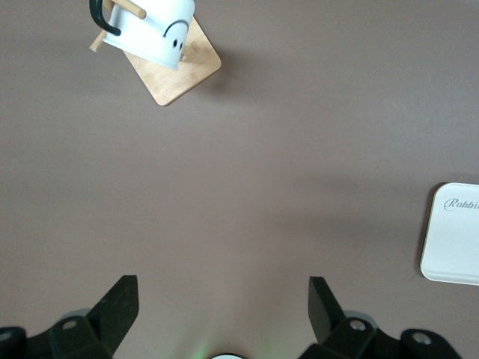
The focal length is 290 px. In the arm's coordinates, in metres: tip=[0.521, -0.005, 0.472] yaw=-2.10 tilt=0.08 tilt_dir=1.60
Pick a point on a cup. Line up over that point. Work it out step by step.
Cup: at (155, 37)
Going straight down, the gripper lands at: (253, 182)
Error right in the picture ~ -0.096 m
Error up in the picture ~ 0.202 m
Picture right, in the arm's axes = (cos(yaw), sin(yaw)) = (cos(-2.10), sin(-2.10)) = (-0.505, -0.863)
Picture up, in the arm's axes = (-sin(yaw), cos(yaw)) = (0.863, -0.505)
Move = error right * picture right + error up * picture up = -0.096 * (-0.505, -0.863) + 0.202 * (0.863, -0.505) = (0.223, -0.019) m
Target = tip + move = (0.521, -0.005) + (0.223, -0.019) = (0.744, -0.024) m
Length of the move = sqrt(0.223**2 + (-0.019)**2) = 0.224 m
Lined up before moving (within 0.02 m)? 0.224 >= 0.02, so no
